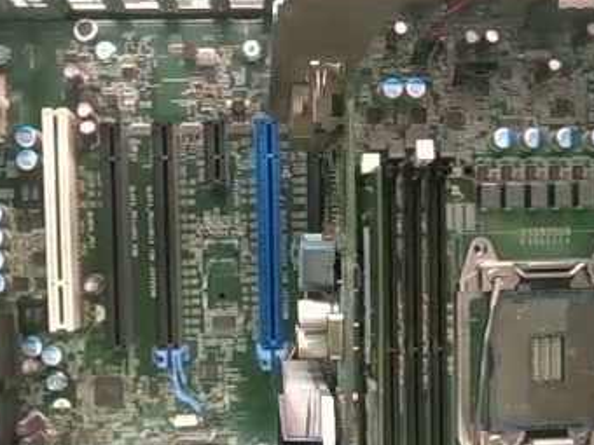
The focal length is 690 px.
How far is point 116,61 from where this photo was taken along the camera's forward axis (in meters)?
0.279

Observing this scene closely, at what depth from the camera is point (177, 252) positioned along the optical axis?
0.273 metres

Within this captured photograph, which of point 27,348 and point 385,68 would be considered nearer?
point 27,348

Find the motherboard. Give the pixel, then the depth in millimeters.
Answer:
(193,367), 277 millimeters

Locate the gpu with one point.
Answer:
(308,438)

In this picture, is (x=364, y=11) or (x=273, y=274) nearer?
(x=364, y=11)

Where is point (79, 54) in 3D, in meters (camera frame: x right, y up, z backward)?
(-0.087, 0.067, -0.278)

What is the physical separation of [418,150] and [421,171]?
0.050 feet

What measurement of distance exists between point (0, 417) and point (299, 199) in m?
0.143

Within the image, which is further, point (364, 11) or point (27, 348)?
point (27, 348)

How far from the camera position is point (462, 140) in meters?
0.289

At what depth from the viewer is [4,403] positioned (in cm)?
25.6

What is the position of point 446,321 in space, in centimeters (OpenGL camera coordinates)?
(6.2, -4.1, -28.5)

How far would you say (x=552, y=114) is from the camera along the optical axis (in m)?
0.292

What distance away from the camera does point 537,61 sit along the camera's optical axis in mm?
291

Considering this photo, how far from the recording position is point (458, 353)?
11.24 inches

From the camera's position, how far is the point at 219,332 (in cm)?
27.8

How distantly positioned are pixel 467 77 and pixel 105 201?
0.510ft

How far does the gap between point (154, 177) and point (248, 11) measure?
0.249 feet
